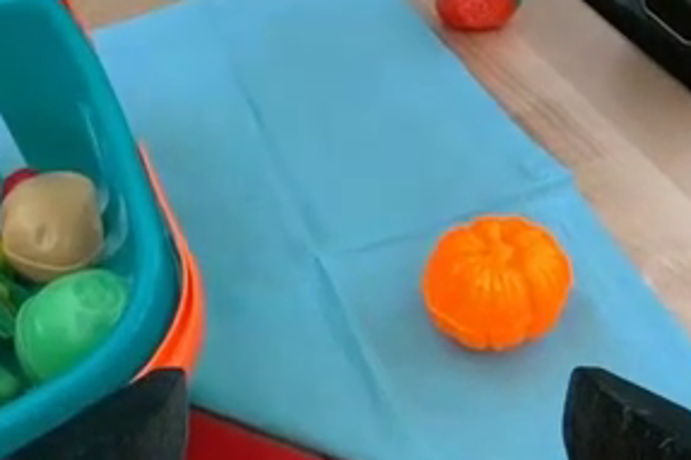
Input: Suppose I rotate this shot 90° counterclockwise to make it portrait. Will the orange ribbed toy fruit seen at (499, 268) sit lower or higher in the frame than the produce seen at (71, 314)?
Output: Higher
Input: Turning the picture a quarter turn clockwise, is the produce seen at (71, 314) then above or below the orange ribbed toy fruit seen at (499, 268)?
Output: Above
